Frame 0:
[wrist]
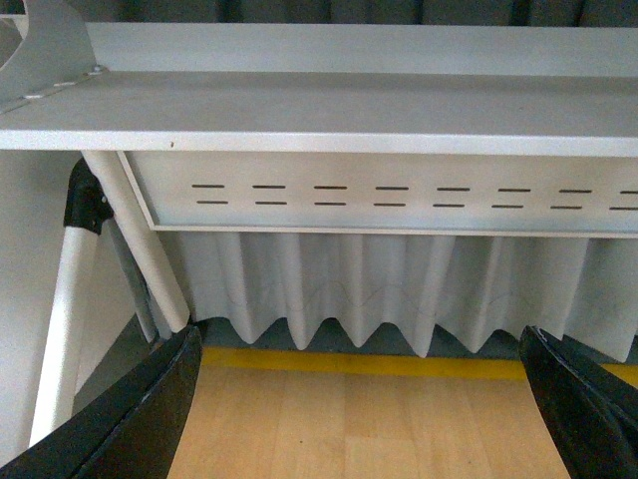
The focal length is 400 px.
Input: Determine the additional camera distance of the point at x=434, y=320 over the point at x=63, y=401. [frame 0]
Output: ~295 mm
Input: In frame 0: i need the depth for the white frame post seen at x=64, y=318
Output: ~448 mm
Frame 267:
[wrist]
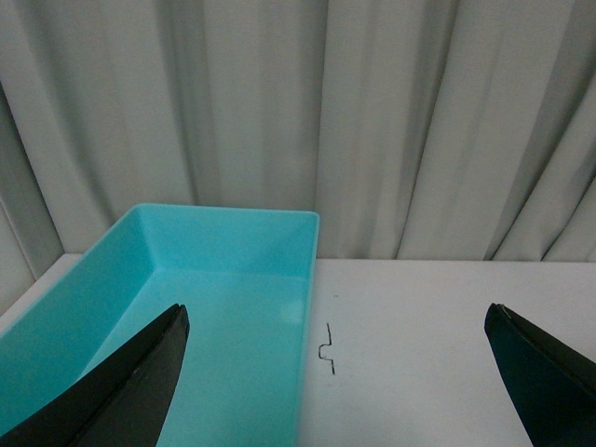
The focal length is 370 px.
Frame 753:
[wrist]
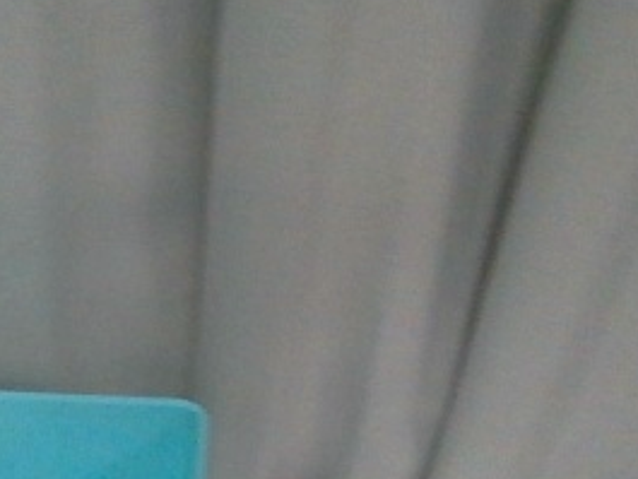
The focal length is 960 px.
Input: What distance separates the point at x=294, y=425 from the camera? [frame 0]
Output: ~711 mm
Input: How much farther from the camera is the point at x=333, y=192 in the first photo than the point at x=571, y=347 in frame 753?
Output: 95 mm
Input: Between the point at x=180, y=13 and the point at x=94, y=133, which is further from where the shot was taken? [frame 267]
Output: the point at x=94, y=133
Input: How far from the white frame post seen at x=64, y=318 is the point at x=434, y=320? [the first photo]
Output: ~579 mm
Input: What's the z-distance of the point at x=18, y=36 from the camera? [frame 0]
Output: ~416 mm
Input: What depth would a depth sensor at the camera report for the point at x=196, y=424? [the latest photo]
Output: ~411 mm
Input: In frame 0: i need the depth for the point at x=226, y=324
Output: ~844 mm
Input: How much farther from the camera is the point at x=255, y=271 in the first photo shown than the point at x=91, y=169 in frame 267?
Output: 254 mm
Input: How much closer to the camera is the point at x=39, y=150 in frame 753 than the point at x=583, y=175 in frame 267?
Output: 83 mm
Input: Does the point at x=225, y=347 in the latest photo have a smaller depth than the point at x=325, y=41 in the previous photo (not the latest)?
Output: no
